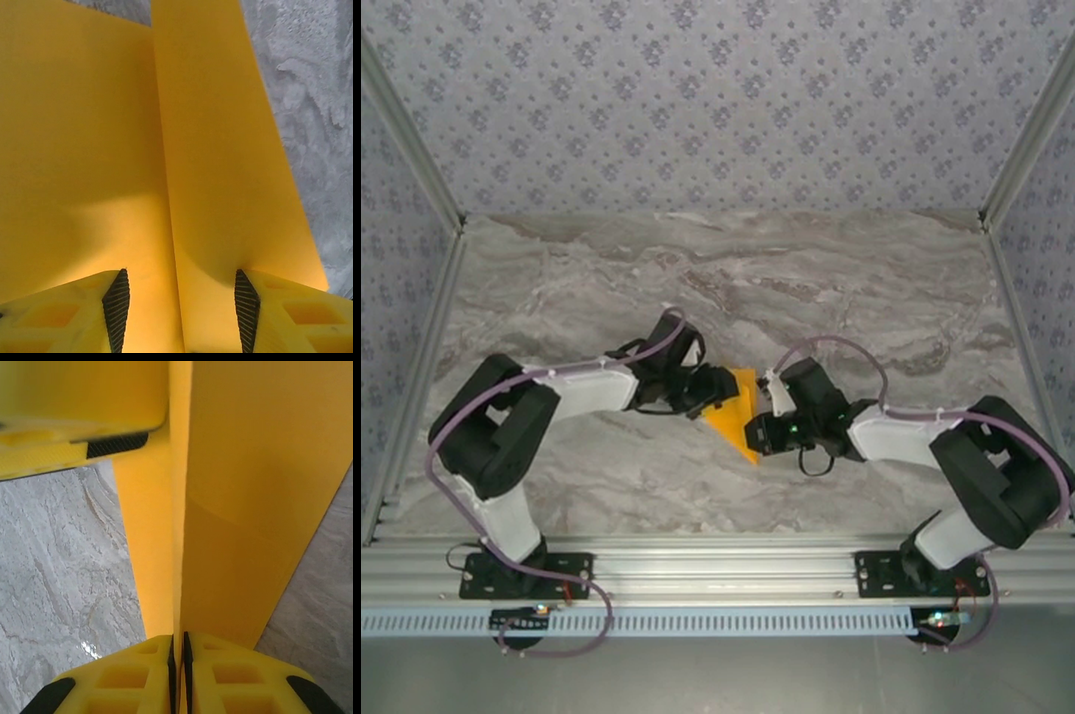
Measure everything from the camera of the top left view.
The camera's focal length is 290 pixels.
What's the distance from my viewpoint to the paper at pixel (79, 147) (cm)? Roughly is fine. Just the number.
9

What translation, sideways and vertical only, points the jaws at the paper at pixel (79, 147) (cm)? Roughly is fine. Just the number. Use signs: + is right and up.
[-3, 4]

